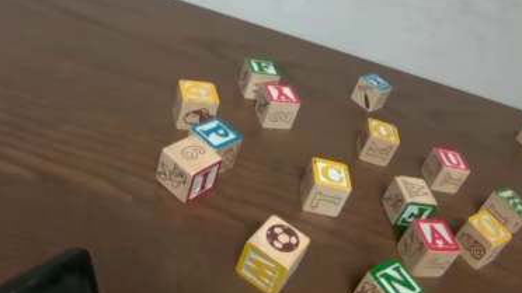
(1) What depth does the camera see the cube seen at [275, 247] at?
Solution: 27.1cm
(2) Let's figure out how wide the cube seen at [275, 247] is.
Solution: 3.3cm
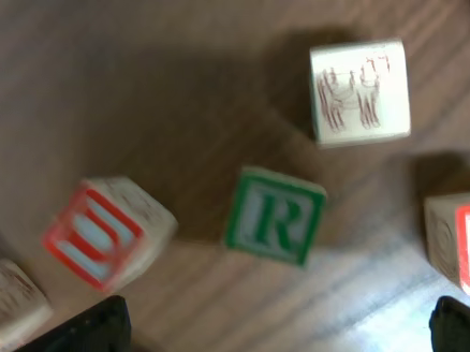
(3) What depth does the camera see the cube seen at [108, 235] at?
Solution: 12.3cm
